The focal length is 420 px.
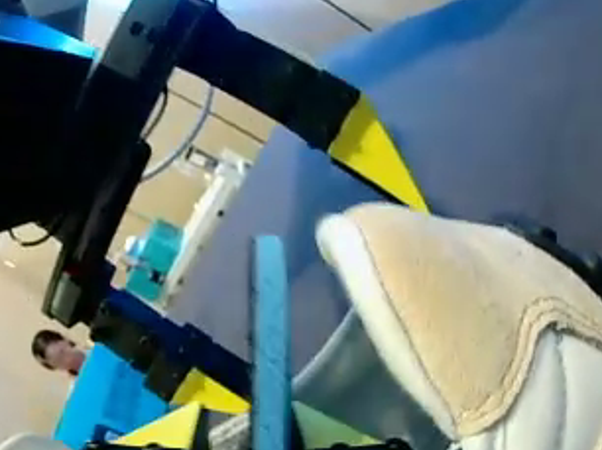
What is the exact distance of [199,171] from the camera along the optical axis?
1960mm

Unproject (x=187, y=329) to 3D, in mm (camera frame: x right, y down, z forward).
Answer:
(-44, 41, 155)

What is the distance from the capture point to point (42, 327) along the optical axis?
88.88 inches

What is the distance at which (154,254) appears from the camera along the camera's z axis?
1.802 meters

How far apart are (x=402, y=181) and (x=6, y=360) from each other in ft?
8.801

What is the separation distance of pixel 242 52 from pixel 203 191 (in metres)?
2.215

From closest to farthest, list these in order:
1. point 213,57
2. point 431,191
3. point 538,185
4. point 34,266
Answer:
point 213,57 → point 538,185 → point 431,191 → point 34,266

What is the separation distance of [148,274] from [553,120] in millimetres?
1836

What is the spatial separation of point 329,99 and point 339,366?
0.266 ft

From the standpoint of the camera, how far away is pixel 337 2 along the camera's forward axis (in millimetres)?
1899

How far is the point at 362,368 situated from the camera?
0.414 ft

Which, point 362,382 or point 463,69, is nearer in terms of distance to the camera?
point 362,382

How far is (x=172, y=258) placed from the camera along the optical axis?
5.975 ft

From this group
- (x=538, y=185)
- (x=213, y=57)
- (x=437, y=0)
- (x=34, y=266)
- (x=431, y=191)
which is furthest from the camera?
(x=34, y=266)

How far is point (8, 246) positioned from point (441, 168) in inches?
112.09

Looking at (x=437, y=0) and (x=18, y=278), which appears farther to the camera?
(x=18, y=278)

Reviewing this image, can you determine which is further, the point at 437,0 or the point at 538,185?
the point at 437,0

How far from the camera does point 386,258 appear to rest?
64 mm

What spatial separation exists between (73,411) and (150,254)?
4.678 ft

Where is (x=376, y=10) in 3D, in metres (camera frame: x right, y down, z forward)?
(0.417, -1.105, 1.931)

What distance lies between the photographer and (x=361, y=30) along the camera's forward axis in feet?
6.441

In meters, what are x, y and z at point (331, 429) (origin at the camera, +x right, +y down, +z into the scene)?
(0.009, 0.050, 0.093)

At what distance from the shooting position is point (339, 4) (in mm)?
1903
